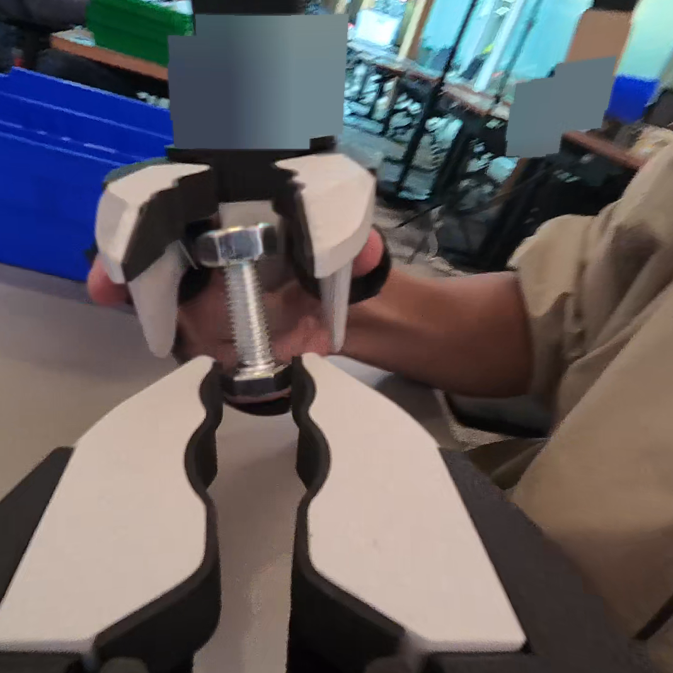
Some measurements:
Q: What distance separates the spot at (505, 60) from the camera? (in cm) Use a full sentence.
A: From the viewpoint of this photo, the spot at (505, 60) is 553.7 cm away.
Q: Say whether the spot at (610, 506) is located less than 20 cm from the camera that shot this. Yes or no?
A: No.
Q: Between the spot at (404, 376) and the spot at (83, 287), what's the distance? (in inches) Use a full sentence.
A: As the crow flies, the spot at (404, 376) to the spot at (83, 287) is 10.7 in.
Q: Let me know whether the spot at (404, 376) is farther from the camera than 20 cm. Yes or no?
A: Yes.
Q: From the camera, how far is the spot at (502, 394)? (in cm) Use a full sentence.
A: The range from the camera to the spot at (502, 394) is 43.8 cm.
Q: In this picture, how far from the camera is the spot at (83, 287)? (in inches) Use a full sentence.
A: The spot at (83, 287) sits 15.3 in from the camera.
